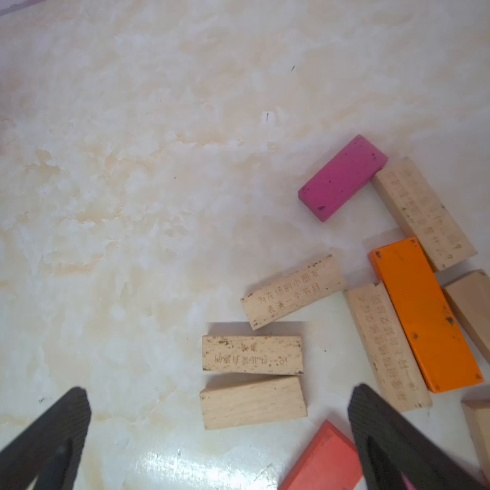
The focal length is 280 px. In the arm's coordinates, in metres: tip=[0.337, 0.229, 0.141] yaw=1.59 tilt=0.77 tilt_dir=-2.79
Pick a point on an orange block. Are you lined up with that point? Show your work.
Orange block: pixel (442, 353)
Where the gripper would land if lowered vertically: (264, 361)
Gap right in the picture ≈ 0.111 m
Gap up in the picture ≈ 0.009 m
Picture right, in the arm's axes = (cos(yaw), sin(yaw)) = (cos(1.59), sin(1.59)) = (-0.019, 1.000)
Picture up, in the arm's axes = (-sin(yaw), cos(yaw)) = (-1.000, -0.019)
Move = gap right × picture right + gap up × picture up = 0.111 × (-0.019, 1.000) + 0.009 × (-1.000, -0.019) = (-0.011, 0.111) m
Goal = tip + move = (0.337, 0.229) + (-0.011, 0.111) = (0.326, 0.340) m
Length of the move = √((-0.011)² + 0.111²) = 0.112 m
Lined up (within 0.02 m)? 0.112 ≥ 0.02, so no
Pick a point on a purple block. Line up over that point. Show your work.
Purple block: pixel (349, 170)
Where the gripper would land if lowered vertically: (264, 361)
Gap right in the picture ≈ 0.071 m
Gap up in the picture ≈ 0.130 m
Picture right, in the arm's axes = (cos(yaw), sin(yaw)) = (cos(1.59), sin(1.59)) = (-0.019, 1.000)
Picture up, in the arm's axes = (-sin(yaw), cos(yaw)) = (-1.000, -0.019)
Move = gap right × picture right + gap up × picture up = 0.071 × (-0.019, 1.000) + 0.130 × (-1.000, -0.019) = (-0.131, 0.069) m
Goal = tip + move = (0.337, 0.229) + (-0.131, 0.069) = (0.206, 0.298) m
Length of the move = √((-0.131)² + 0.069²) = 0.148 m
Lined up before moving (within 0.02 m)? 0.148 ≥ 0.02, so no
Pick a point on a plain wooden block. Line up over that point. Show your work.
Plain wooden block: pixel (268, 400)
Where the gripper would land if lowered vertically: (264, 361)
Gap right in the picture ≈ 0.002 m
Gap up in the picture ≈ -0.024 m
Picture right, in the arm's axes = (cos(yaw), sin(yaw)) = (cos(1.59), sin(1.59)) = (-0.019, 1.000)
Picture up, in the arm's axes = (-sin(yaw), cos(yaw)) = (-1.000, -0.019)
Move = gap right × picture right + gap up × picture up = 0.002 × (-0.019, 1.000) + (-0.024) × (-1.000, -0.019) = (0.024, 0.002) m
Goal = tip + move = (0.337, 0.229) + (0.024, 0.002) = (0.361, 0.231) m
Length of the move = √(0.024² + 0.002²) = 0.024 m
Lined up before moving (within 0.02 m)? 0.024 ≥ 0.02, so no
